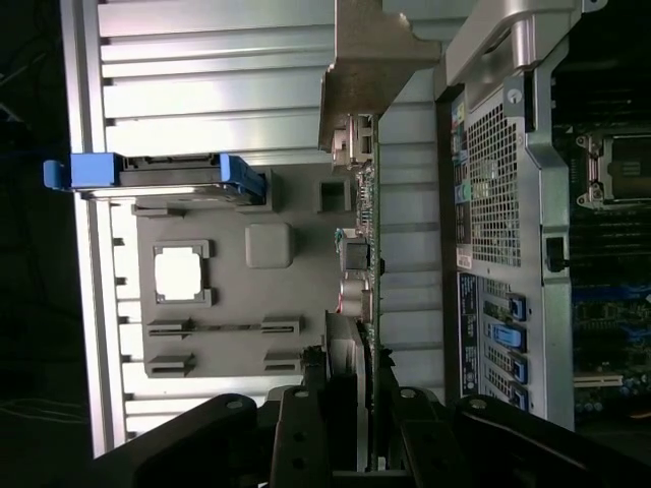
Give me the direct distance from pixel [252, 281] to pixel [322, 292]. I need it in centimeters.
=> 7.0 cm
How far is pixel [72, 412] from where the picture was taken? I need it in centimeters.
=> 127.4 cm
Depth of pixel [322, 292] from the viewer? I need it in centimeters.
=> 39.6 cm
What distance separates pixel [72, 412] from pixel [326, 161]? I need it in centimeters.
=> 134.4 cm
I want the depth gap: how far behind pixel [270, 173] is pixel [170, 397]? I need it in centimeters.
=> 5.8 cm
